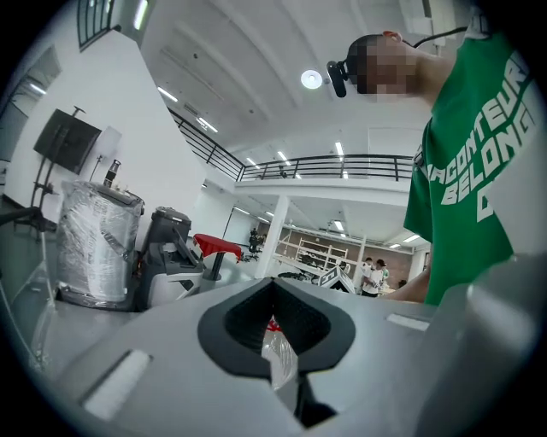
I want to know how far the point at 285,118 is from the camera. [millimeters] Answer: 4710
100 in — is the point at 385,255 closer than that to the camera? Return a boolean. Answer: False
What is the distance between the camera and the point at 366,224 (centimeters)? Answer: 413.7
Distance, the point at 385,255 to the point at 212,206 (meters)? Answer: 8.596
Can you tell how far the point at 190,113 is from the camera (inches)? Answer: 186.4
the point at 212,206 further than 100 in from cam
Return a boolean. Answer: True
